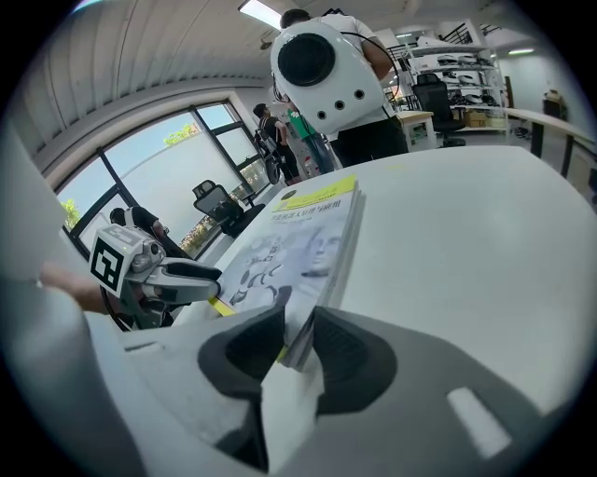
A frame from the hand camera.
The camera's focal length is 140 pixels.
The depth of point x=249, y=197 minus the depth of point x=322, y=179 comes out to 1.43 m.
Point x=214, y=212 is at a depth of 1.62 m.
The depth gap between point x=394, y=319 and the farther point x=420, y=247 is 0.03 m.
The camera sees point x=404, y=278 at a depth of 0.11 m.
The z-distance from the camera to point x=264, y=178 is 2.91 m.
